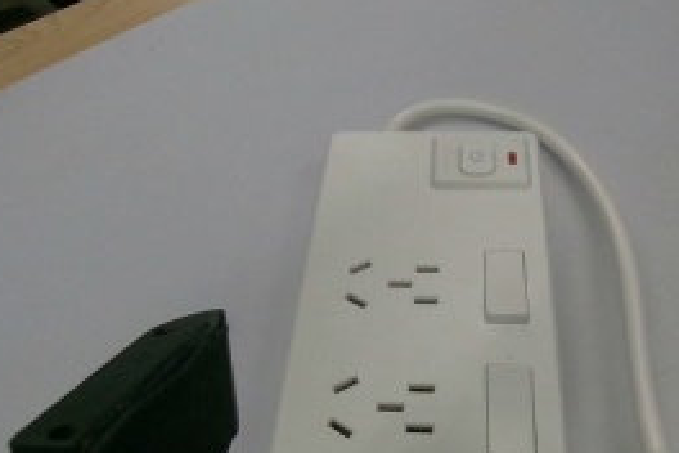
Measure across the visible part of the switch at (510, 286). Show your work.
Actual span ≈ 1.4 cm
Edges: (484, 286), (525, 286)
Span in pixels = 525 − 484 = 41 px
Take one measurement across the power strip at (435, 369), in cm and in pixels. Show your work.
Actual span ≈ 8.3 cm
Edges: (289, 369), (556, 369)
Span in pixels = 556 − 289 = 267 px
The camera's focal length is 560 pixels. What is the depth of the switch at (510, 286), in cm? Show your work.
Depth = focal length × actual span / span in pixels = 560 × 1.4 / 41 = 19.1 cm
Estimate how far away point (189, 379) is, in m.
0.078
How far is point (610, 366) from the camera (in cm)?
20.0
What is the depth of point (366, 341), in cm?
18.0
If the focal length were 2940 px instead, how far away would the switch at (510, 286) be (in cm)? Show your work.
Depth = focal length × actual span / span in pixels = 2940 × 1.4 / 41 = 100.4 cm
